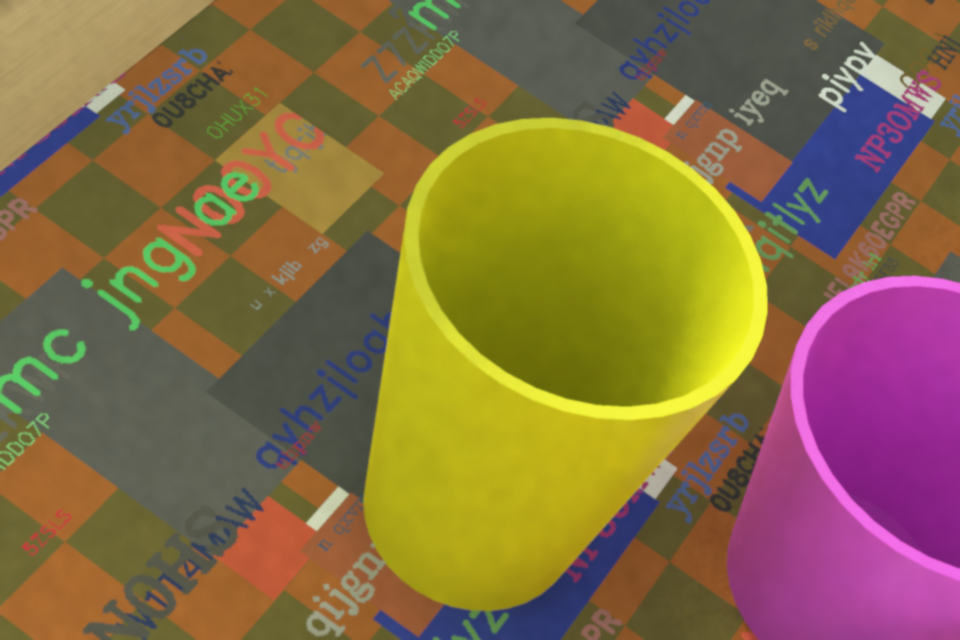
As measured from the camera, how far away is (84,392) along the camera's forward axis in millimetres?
481

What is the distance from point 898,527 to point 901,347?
0.061 m

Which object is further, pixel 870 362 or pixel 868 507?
pixel 868 507

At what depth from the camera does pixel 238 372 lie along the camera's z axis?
0.496 metres

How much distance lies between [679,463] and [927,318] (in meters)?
0.081

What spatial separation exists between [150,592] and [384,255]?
126mm

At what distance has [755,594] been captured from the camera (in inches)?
18.74

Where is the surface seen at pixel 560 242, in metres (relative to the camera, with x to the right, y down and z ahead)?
(0.019, -0.019, 0.450)

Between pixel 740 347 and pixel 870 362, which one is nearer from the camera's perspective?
pixel 740 347

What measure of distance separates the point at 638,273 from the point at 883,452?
102 millimetres

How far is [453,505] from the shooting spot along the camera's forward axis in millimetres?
427

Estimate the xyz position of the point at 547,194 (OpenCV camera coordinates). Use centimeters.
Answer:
(1.6, -2.9, 43.9)

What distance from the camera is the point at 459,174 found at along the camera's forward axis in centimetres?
41.8

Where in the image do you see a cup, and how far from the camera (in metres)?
(565, 313), 0.466 metres

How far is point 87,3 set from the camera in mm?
579

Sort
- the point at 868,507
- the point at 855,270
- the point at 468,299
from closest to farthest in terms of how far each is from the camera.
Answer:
the point at 468,299 → the point at 868,507 → the point at 855,270

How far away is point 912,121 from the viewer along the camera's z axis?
2.024 ft

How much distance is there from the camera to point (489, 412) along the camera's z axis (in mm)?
389
